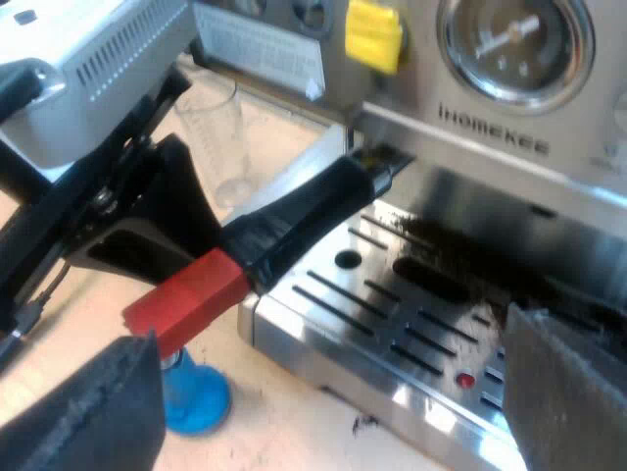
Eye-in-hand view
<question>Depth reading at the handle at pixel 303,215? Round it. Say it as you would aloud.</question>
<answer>twenty-seven centimetres</answer>
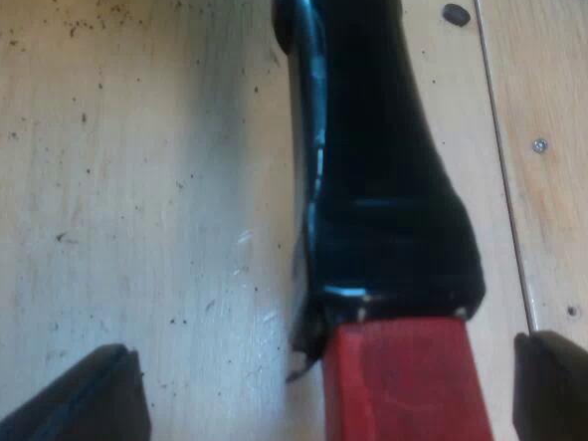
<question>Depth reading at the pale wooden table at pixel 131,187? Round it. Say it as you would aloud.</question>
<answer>twenty-five centimetres</answer>
